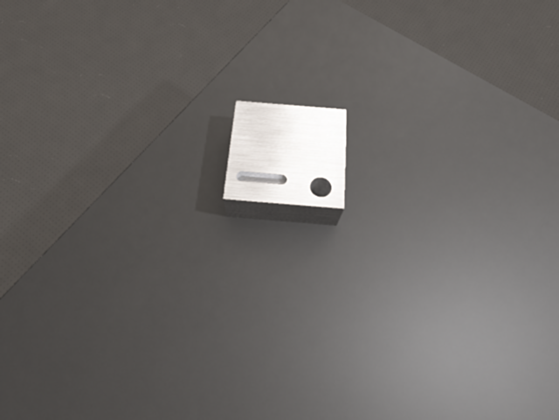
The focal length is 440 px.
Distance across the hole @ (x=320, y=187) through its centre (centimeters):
2.3
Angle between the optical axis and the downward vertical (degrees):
22
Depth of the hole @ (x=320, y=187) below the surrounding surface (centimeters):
4.2
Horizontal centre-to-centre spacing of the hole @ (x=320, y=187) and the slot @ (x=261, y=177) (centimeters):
6.1
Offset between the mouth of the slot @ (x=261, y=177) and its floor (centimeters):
1.1
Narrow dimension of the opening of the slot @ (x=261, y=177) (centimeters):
1.2
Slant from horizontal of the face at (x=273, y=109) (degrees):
0
